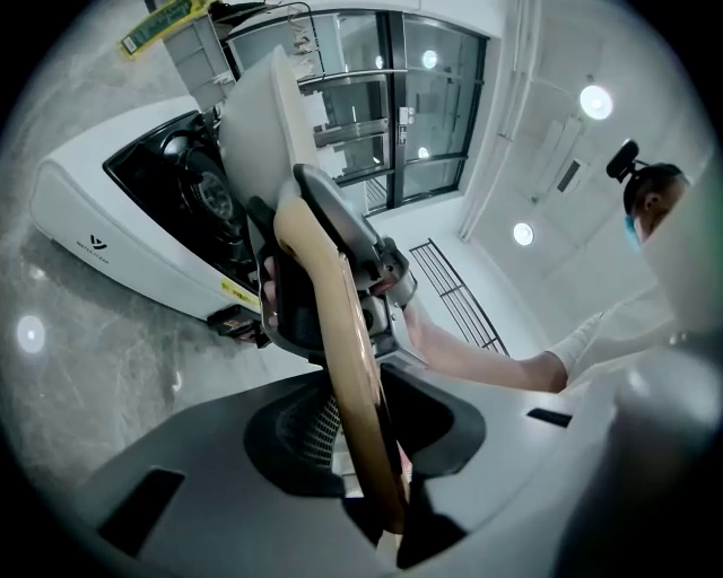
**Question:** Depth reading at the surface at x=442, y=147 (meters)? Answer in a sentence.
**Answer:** The camera sees the surface at x=442, y=147 at a depth of 2.73 metres.

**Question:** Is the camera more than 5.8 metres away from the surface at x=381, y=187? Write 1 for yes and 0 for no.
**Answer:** 0

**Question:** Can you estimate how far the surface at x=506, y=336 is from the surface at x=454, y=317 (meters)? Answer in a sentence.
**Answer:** In the real scene, the surface at x=454, y=317 and the surface at x=506, y=336 are separated by 1.38 metres, point to point.

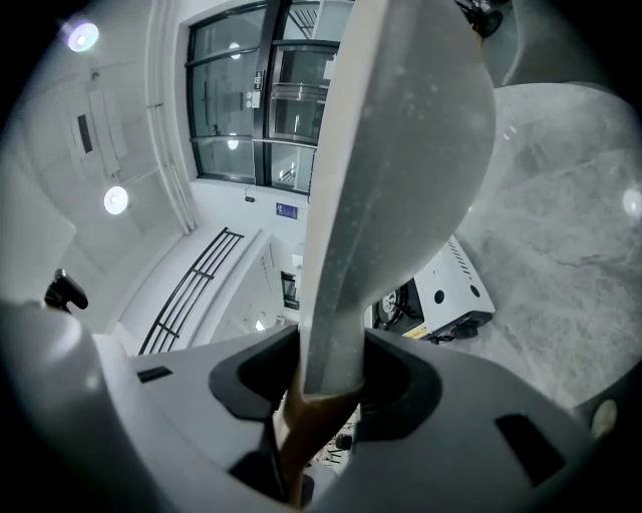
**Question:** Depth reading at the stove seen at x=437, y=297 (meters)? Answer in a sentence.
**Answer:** The camera sees the stove seen at x=437, y=297 at a depth of 0.23 metres.

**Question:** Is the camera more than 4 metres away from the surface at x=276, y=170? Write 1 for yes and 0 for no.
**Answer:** 0

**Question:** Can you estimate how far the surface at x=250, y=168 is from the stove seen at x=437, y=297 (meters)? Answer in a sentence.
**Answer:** In the real scene, the stove seen at x=437, y=297 and the surface at x=250, y=168 are separated by 3.72 metres, point to point.

